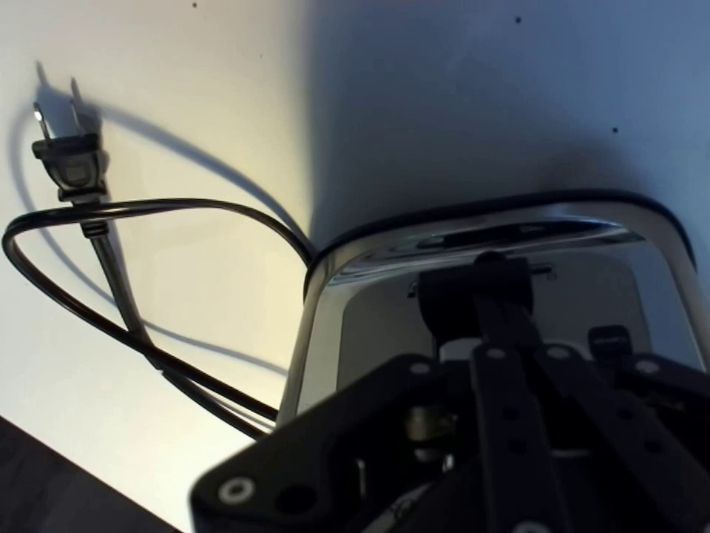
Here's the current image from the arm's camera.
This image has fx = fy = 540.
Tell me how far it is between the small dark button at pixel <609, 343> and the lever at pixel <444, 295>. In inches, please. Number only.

2.1

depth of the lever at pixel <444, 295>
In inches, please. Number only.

6.7

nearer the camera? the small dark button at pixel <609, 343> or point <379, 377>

point <379, 377>

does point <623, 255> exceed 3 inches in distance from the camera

Yes.

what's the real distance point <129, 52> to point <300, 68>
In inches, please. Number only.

2.9

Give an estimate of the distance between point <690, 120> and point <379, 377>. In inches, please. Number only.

7.3

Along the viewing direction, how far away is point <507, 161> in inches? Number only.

9.3

